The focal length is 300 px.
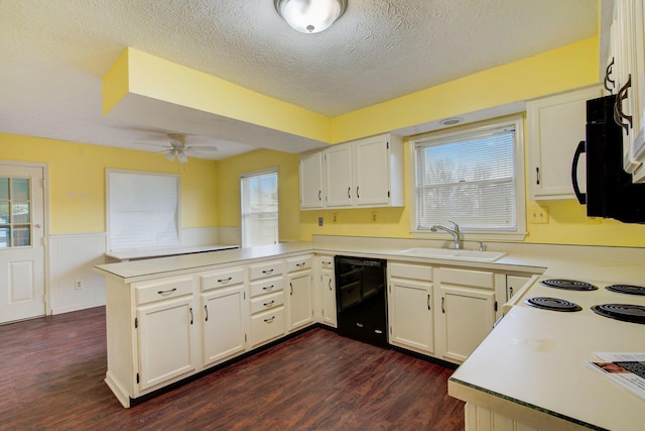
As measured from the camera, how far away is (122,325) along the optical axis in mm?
2145

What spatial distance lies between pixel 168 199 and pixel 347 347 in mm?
4045

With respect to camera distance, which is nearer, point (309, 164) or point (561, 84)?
point (561, 84)

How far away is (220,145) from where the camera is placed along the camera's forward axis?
15.5 feet

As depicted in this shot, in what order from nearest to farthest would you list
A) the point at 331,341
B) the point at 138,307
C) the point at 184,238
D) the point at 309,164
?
the point at 138,307 < the point at 331,341 < the point at 309,164 < the point at 184,238

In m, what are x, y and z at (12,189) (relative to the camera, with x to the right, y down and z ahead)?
(-3.99, -0.34, 3.89)

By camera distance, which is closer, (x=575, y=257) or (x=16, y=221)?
(x=575, y=257)

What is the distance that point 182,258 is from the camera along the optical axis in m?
2.77

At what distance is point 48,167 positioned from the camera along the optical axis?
4.12 metres

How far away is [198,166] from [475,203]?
15.4 ft

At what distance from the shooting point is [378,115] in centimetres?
317

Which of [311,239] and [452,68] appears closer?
[452,68]

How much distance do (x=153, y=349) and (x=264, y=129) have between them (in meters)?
2.04

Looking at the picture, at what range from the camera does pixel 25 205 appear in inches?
157

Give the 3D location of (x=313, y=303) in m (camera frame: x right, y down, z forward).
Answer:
(-0.10, 0.99, 3.40)

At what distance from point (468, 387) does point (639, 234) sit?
7.79ft

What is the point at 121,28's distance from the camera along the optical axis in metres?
1.82

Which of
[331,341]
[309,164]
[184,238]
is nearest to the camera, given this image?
[331,341]

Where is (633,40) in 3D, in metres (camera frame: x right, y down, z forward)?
(0.83, -0.47, 0.81)

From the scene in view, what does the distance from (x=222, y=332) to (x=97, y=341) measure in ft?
5.70

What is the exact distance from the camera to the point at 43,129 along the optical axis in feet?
12.3

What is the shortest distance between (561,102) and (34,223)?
590 centimetres

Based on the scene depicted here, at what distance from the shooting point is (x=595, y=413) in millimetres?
565
